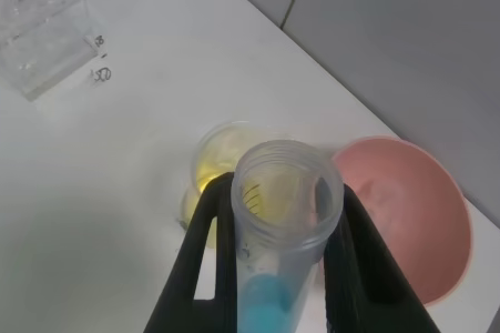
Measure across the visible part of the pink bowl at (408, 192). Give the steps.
True size ≈ 14.2 cm
Opposite edges: (372, 138), (461, 277)
Size in the image = √((461 − 372)² + (277 − 138)²) = 165 px
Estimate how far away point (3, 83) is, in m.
0.333
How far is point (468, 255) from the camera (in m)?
0.308
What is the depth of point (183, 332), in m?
0.072
